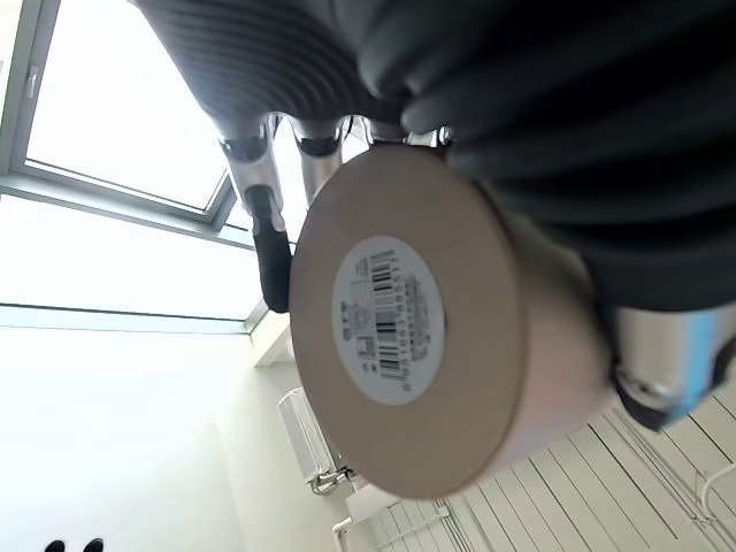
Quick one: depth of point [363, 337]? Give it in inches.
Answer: It's about 4.0 inches away.
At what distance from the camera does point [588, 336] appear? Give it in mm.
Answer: The camera is 80 millimeters from point [588, 336].
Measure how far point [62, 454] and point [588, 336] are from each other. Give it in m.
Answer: It's about 1.901 meters.
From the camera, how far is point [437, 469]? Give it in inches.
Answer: The camera is 3.2 inches from point [437, 469].
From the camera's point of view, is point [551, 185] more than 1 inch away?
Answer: Yes
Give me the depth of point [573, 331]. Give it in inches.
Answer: 3.0 inches or so.
